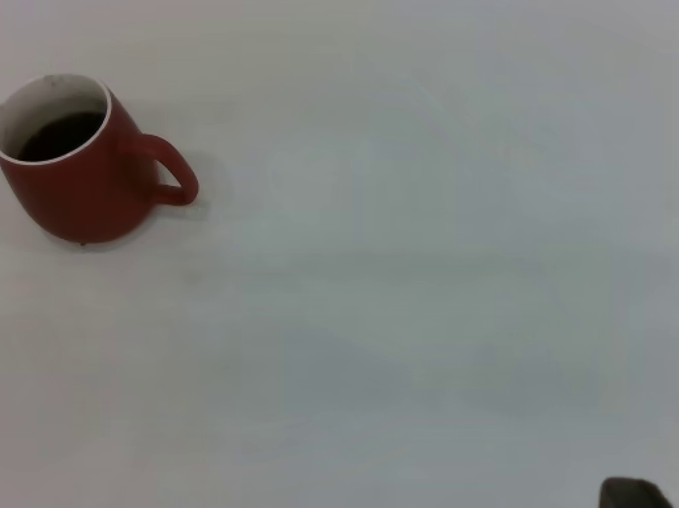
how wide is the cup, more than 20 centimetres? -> nope
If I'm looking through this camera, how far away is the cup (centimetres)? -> around 51.0 centimetres
